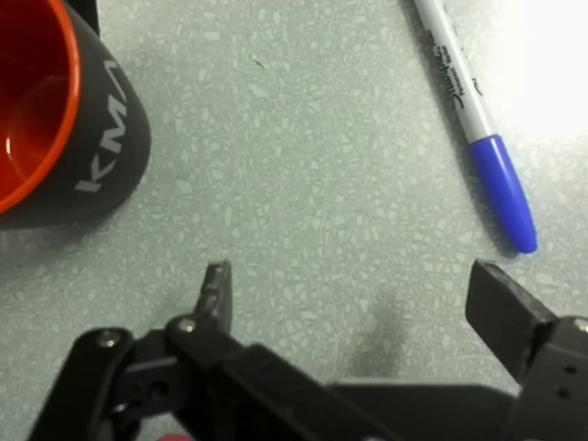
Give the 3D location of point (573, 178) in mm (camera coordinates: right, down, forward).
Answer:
(120, -18, 203)

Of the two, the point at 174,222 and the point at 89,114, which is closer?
the point at 89,114

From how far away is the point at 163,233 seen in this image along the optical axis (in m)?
0.208

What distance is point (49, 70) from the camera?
19.5 cm

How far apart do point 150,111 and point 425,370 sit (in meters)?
0.173

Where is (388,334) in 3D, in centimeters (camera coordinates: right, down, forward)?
(4.1, 5.0, 20.2)

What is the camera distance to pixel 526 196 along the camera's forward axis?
0.203 metres

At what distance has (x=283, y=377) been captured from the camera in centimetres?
8.9

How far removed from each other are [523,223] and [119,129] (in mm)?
163

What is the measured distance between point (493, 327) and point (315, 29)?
0.487 feet

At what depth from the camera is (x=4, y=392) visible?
0.207m

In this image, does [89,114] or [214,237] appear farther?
[214,237]

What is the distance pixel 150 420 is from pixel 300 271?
98 millimetres

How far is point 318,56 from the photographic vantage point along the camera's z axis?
21.0 centimetres

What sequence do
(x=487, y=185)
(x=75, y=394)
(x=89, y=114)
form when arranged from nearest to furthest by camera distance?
(x=75, y=394) < (x=89, y=114) < (x=487, y=185)

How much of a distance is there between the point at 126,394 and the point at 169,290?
0.106 metres

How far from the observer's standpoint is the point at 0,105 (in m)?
0.190

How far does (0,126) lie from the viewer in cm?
19.3

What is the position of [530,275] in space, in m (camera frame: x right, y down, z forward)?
(0.101, 0.024, 0.201)

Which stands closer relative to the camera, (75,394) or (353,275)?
(75,394)

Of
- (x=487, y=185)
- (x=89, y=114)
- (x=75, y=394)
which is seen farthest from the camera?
(x=487, y=185)

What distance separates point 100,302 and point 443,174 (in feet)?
0.553

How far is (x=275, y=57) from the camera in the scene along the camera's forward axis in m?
0.211
